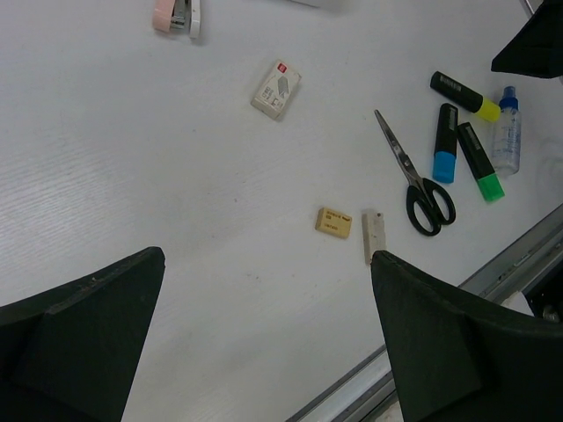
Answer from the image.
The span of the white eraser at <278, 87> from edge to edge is 30 millimeters.
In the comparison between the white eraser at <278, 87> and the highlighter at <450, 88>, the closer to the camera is the white eraser.
